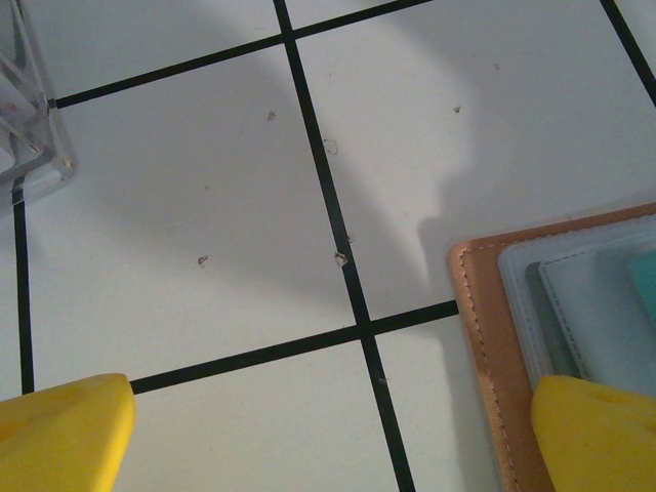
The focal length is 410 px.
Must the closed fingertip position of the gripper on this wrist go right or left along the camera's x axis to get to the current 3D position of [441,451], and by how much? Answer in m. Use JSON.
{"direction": "right", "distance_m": 0.028}

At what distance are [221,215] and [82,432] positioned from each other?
0.067 metres

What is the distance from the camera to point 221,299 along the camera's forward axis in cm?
11.7

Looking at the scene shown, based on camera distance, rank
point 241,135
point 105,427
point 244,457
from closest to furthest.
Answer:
point 105,427
point 244,457
point 241,135

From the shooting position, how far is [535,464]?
0.318 feet

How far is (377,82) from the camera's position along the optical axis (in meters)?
0.128

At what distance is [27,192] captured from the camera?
0.436ft

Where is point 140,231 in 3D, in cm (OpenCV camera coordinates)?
(-5.7, -0.5, 12.5)

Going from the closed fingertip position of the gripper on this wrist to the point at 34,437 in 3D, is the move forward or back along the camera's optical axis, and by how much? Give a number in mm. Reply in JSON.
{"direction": "back", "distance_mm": 29}

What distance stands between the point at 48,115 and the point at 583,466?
177 mm

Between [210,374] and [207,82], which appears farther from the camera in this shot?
[207,82]

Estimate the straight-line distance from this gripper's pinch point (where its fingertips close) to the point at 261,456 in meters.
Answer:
0.030

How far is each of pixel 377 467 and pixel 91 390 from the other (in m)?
0.070

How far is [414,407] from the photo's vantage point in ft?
0.344

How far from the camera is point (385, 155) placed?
122 mm

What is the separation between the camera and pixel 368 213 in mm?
118

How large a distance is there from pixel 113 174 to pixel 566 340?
139mm

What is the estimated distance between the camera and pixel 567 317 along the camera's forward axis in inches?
3.84

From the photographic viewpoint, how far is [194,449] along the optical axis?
10.8cm

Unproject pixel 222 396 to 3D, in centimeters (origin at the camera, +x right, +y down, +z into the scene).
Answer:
(-2.8, 4.1, 11.1)

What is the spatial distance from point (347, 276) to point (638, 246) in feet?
0.244

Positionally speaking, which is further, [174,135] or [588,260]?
[174,135]

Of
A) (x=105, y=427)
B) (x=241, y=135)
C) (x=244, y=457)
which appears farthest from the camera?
(x=241, y=135)

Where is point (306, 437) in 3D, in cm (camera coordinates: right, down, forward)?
(-0.5, 5.0, 10.6)

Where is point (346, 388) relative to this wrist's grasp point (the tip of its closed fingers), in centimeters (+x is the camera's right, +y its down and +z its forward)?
(0.4, 0.3, 1.4)

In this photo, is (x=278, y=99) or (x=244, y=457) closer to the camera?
(x=244, y=457)

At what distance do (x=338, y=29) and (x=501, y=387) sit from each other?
12.0cm
